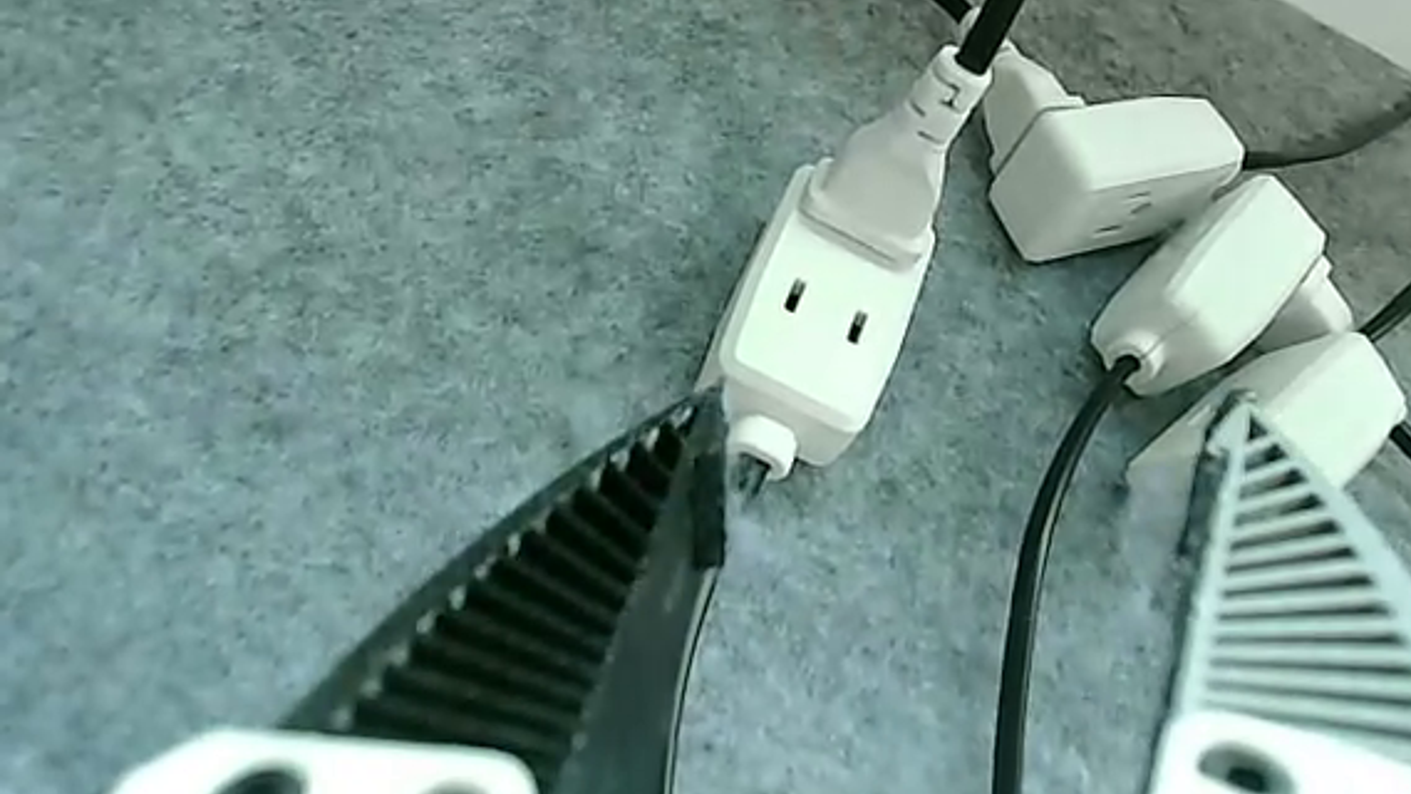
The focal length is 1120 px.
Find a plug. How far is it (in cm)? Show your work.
Position in the image: (1216, 286)
Opposite edges: (1164, 244), (1257, 337)
Size in pixels = √((1257 − 1164)² + (337 − 244)²) = 132 px
Real size ≈ 2.5 cm
Depth = focal length × real size ÷ size in pixels = 1120 × 2.5 ÷ 132 = 21.2 cm
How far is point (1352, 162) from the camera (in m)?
0.30
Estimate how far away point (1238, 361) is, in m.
0.23
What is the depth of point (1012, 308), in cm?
23.1
